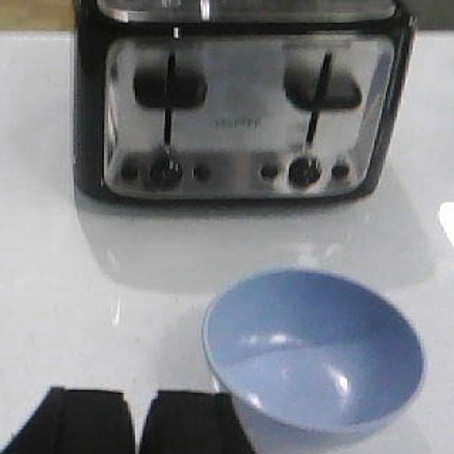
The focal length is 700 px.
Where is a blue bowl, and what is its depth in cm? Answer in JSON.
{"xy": [308, 349], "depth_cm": 48.4}
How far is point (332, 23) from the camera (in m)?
0.494
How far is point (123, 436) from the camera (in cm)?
10.1
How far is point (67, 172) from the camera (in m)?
0.645
